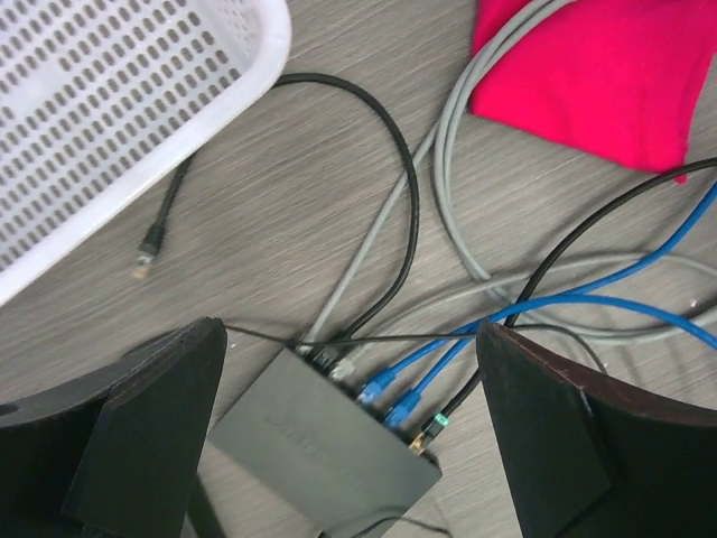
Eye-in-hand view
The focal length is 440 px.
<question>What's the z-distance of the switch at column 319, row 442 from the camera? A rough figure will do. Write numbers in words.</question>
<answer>Three hundred thirty-seven millimetres</answer>
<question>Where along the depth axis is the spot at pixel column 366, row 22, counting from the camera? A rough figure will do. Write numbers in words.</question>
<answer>Three hundred seven millimetres</answer>
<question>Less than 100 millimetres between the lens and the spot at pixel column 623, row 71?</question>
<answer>No</answer>
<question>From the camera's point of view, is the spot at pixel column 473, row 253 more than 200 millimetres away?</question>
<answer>Yes</answer>
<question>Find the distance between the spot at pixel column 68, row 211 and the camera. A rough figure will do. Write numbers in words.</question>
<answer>Three hundred twenty-eight millimetres</answer>
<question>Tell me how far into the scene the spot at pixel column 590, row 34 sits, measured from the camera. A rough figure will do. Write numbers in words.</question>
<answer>Two hundred ninety-two millimetres</answer>
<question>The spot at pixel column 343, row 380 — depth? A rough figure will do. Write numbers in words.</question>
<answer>Three hundred fifty-two millimetres</answer>
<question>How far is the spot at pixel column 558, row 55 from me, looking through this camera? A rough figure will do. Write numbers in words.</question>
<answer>Two hundred ninety-five millimetres</answer>
